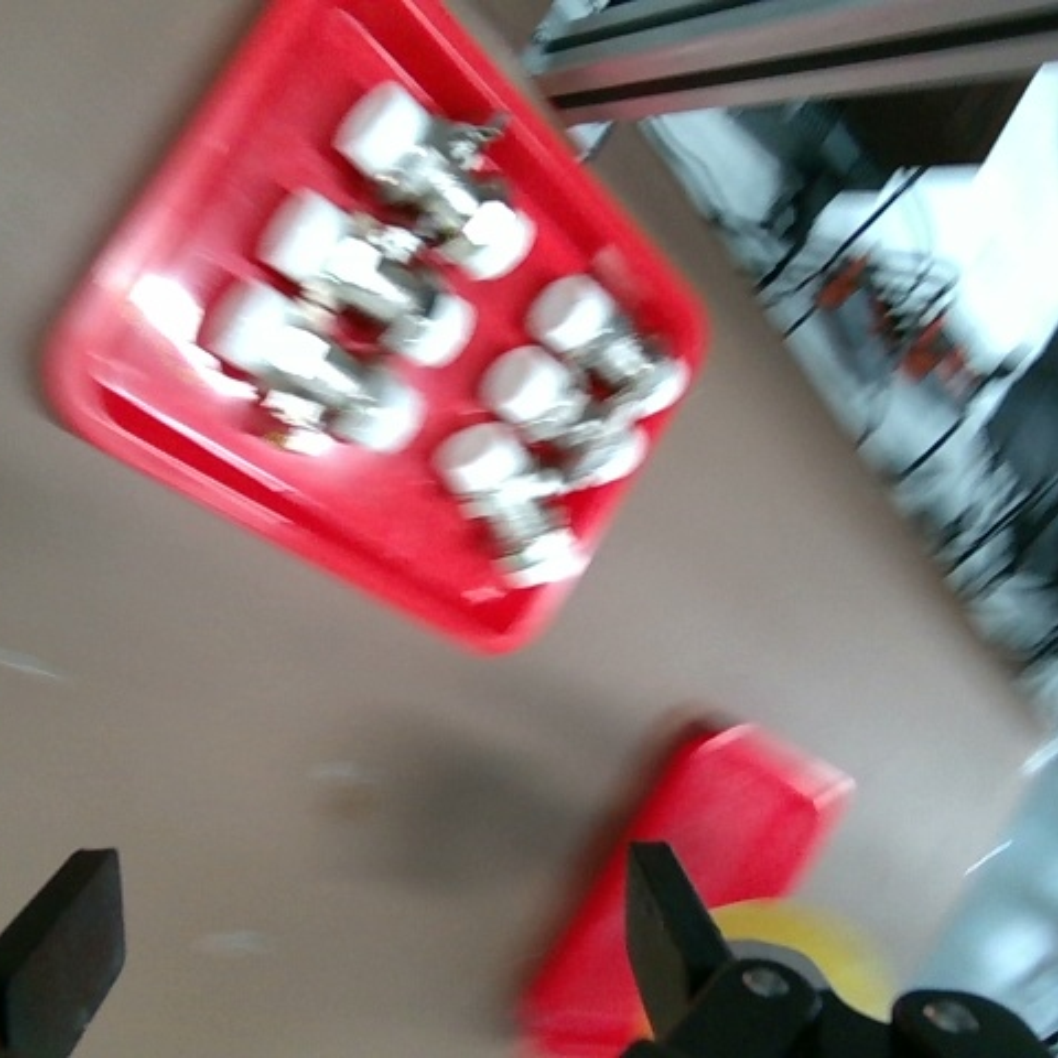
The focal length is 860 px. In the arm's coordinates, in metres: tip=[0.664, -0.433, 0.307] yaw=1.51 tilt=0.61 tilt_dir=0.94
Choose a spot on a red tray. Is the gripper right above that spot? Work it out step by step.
Red tray: at (139, 391)
Going straight down, the gripper lands at: (83, 456)
Offset right in the image ≈ 0.031 m
Offset up in the image ≈ 0.027 m
Image right, in the arm's axes = (cos(yaw), sin(yaw)) = (cos(1.51), sin(1.51)) = (0.061, 0.998)
Image up, in the arm's axes = (-sin(yaw), cos(yaw)) = (-0.998, 0.061)
Move = offset right * image right + offset up * image up = 0.031 * (0.061, 0.998) + 0.027 * (-0.998, 0.061) = (-0.025, 0.033) m
Target = tip + move = (0.664, -0.433) + (-0.025, 0.033) = (0.639, -0.400) m
Length of the move = sqrt((-0.025)^2 + 0.033^2) = 0.041 m
Lined up (within 0.02 m)? 0.041 >= 0.02, so no
